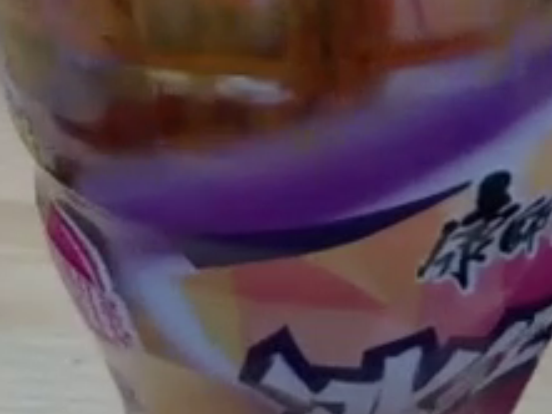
Quick one: depth of the surface at (203, 315)?

~7.5 cm

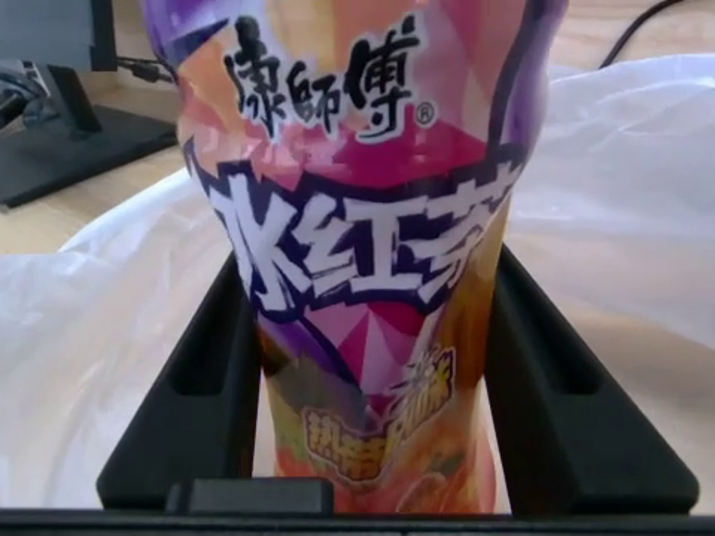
Quick one: depth of the surface at (539, 346)?

~9.0 cm

